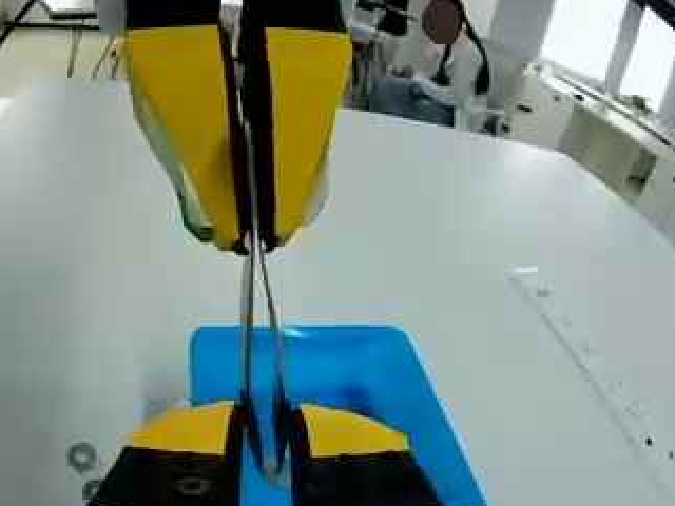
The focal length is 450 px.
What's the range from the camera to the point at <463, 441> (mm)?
about 265 millimeters
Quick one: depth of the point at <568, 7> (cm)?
about 398.0 centimeters
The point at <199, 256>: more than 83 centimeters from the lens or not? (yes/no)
no
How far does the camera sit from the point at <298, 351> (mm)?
about 242 millimeters
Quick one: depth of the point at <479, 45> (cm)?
about 198.5 centimeters
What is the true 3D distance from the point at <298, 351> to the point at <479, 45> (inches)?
about 85.9 inches
